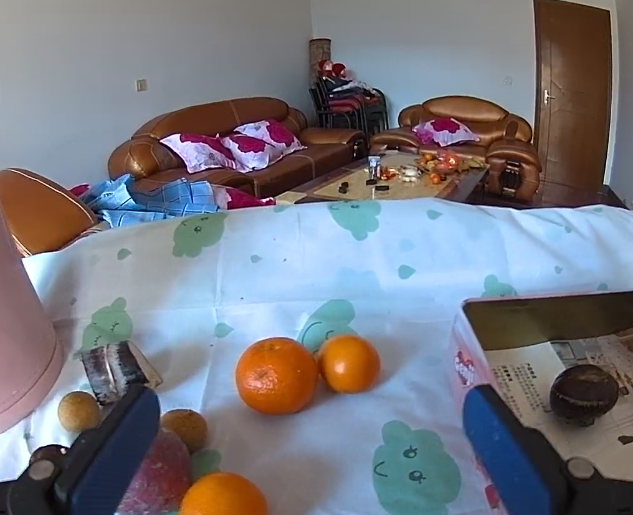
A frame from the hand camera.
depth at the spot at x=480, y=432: 9.3 centimetres.
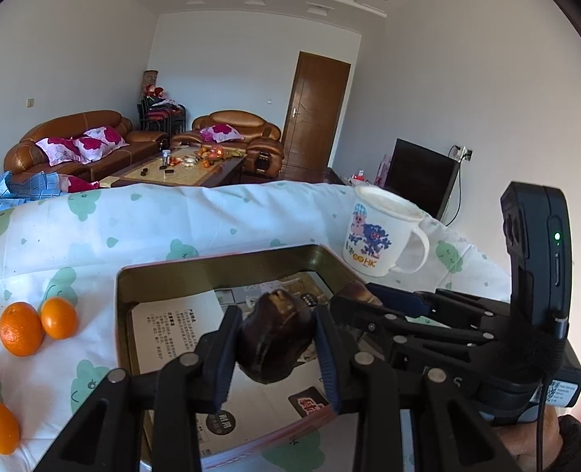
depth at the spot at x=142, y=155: 237.2 centimetres.
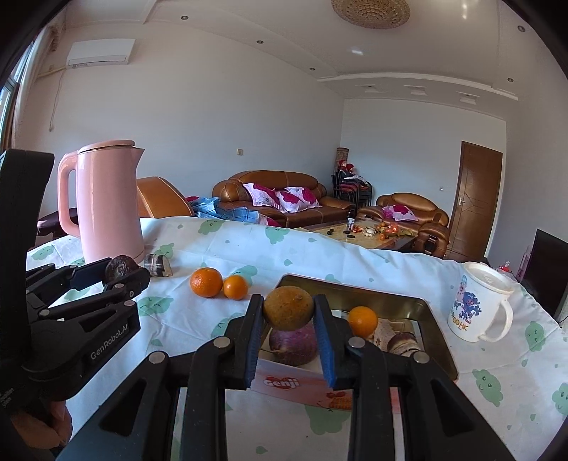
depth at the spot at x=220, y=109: 237.3 centimetres.
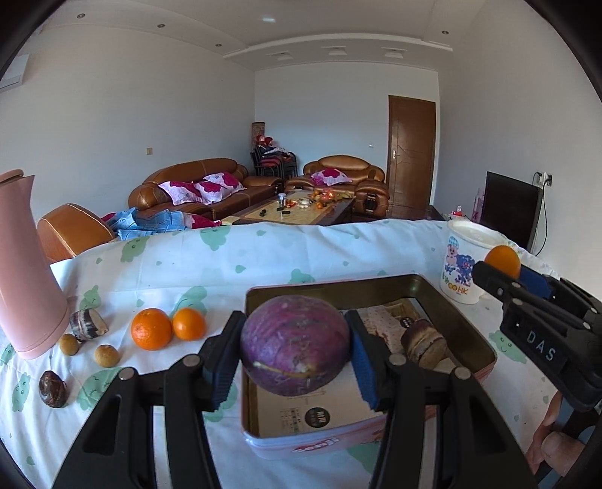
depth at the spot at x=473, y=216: 174.7 centimetres.
